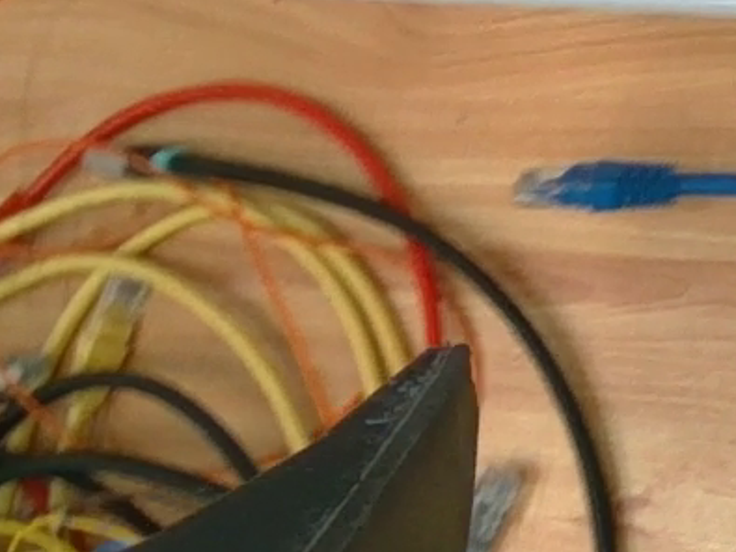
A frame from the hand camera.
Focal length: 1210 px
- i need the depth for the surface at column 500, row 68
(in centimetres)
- It's roughly 35.2cm from the lens.
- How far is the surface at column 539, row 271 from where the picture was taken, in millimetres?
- About 339mm from the camera.
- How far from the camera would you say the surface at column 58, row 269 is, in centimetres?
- About 42.6cm.
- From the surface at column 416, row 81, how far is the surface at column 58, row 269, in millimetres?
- Straight line: 140mm.
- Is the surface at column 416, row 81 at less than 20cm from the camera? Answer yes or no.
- no
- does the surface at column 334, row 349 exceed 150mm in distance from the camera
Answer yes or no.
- yes
